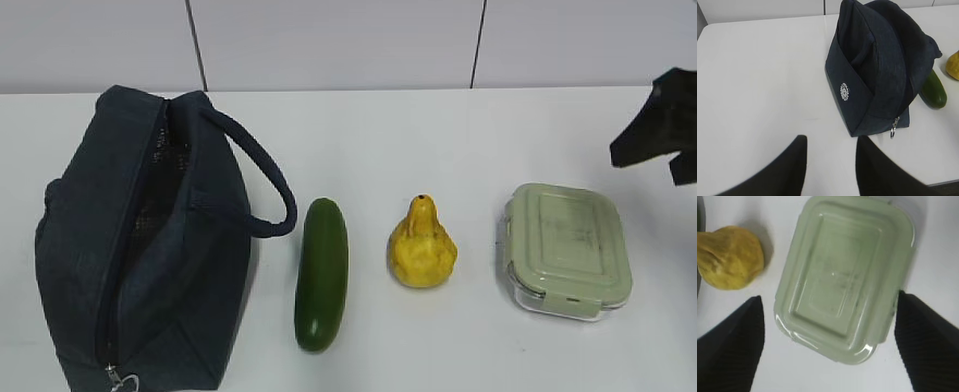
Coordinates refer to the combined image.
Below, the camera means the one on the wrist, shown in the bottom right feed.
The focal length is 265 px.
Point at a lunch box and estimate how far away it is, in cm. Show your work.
Location: (843, 273)
Edge pixels: (818, 352), (869, 196)
Size in the image = sqrt((869 - 818)^2 + (352 - 196)^2) = 164 px
Real size ≈ 13.7 cm
Depth = focal length * real size / size in the image = 265 * 13.7 / 164 = 22.1 cm
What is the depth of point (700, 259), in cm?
25.4
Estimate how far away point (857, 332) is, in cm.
21.1
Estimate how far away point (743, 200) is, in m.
0.33
